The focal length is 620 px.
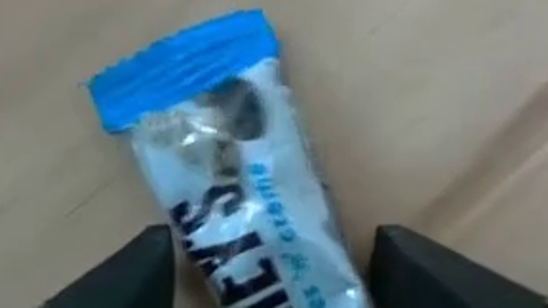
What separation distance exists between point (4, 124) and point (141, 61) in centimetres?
3.2

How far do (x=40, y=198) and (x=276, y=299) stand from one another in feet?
0.160

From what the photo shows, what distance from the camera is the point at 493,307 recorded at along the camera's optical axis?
0.252ft

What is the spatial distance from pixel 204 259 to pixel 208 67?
3.1 centimetres

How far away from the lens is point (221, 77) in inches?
3.92

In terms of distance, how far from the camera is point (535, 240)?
0.109 meters

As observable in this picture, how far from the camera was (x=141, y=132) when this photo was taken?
3.96 inches

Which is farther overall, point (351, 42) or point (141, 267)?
point (351, 42)

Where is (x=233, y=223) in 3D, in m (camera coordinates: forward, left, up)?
(0.096, 0.007, -0.011)

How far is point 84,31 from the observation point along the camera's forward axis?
111 mm

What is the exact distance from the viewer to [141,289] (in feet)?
0.258

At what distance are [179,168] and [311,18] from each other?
0.036 meters

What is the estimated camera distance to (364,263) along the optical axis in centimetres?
11.0

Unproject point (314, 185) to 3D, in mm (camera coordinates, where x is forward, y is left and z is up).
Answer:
(98, -6, -5)

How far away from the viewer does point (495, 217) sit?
0.357 ft

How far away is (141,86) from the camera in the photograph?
0.332ft

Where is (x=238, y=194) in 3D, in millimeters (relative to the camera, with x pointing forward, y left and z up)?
(97, 6, -6)

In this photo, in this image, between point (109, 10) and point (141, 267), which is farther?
point (109, 10)

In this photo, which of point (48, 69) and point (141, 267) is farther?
point (48, 69)

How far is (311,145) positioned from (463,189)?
27 mm

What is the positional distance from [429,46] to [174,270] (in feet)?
0.192
